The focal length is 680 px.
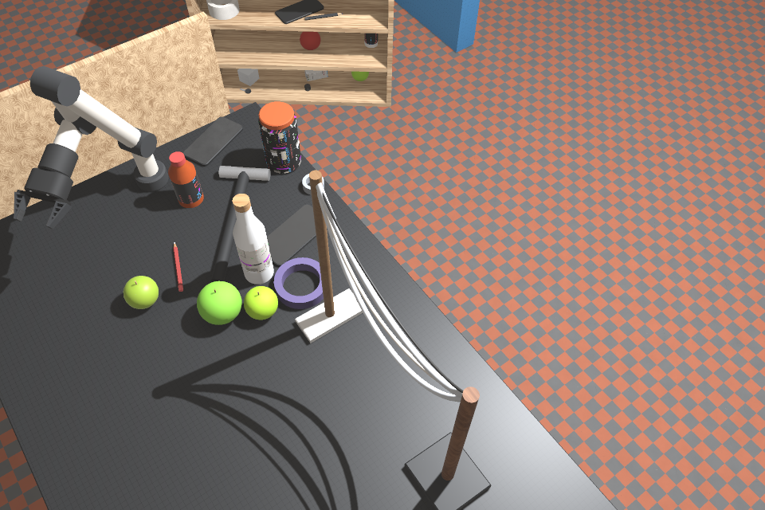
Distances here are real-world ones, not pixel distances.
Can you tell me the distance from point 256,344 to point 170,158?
42.2 centimetres

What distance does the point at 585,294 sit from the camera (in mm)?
2135

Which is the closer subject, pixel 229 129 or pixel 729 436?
pixel 229 129

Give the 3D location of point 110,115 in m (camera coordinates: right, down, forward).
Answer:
(-0.515, -0.263, 1.293)

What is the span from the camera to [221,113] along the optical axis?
194.7 cm

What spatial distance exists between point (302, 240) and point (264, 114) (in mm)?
278

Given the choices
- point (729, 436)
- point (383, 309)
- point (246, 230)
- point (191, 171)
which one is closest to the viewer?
point (383, 309)

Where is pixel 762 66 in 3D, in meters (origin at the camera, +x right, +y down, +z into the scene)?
(1.533, -0.761, 2.757)

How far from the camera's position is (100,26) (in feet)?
9.37

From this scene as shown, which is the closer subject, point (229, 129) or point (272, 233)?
point (272, 233)

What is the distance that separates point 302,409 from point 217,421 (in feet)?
0.50

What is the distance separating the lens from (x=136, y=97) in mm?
1736

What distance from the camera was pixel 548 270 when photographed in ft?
7.17

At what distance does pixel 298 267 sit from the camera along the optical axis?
138.6cm

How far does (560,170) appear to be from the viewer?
2428 millimetres

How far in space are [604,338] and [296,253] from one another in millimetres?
1083

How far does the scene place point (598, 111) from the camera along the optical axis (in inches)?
102.38

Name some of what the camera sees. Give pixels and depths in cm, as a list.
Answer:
- jar (280, 137): 144.5 cm
